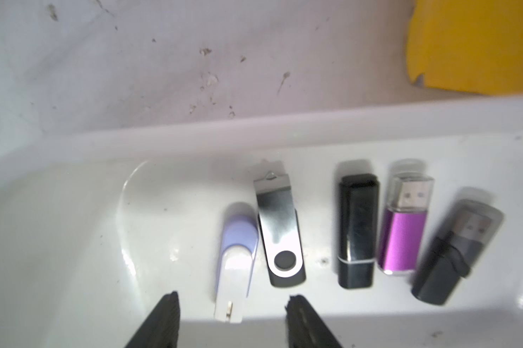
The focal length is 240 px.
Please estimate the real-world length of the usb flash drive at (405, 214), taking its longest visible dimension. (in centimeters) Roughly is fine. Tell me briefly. Measured along its longest side, the usb flash drive at (405, 214) is about 5 cm.
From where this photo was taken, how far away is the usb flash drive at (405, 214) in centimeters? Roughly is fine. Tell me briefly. Looking through the camera, the usb flash drive at (405, 214) is about 11 cm away.
